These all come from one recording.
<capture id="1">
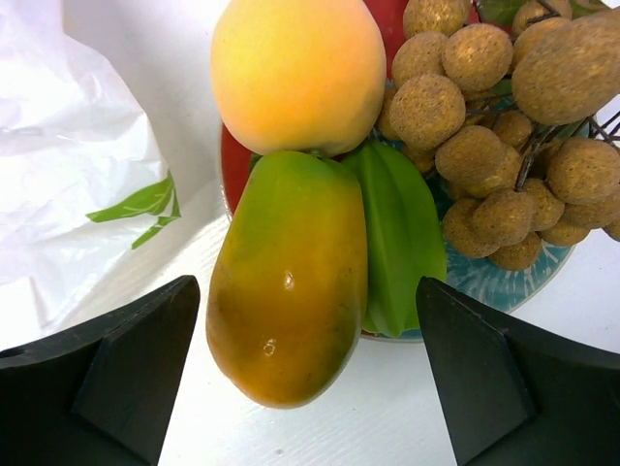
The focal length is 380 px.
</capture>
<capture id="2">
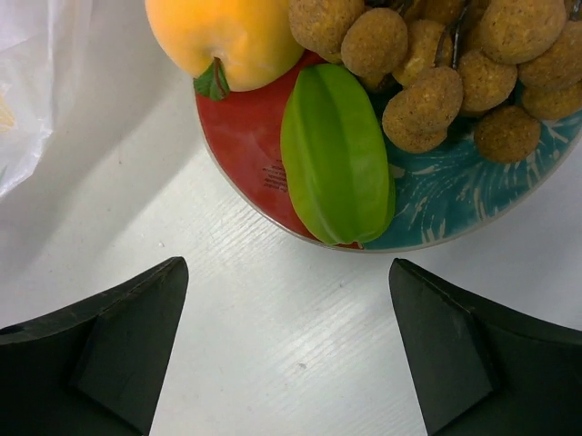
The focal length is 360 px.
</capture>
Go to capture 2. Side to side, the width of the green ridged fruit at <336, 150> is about 5 cm.
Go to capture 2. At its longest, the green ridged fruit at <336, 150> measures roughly 8 cm.
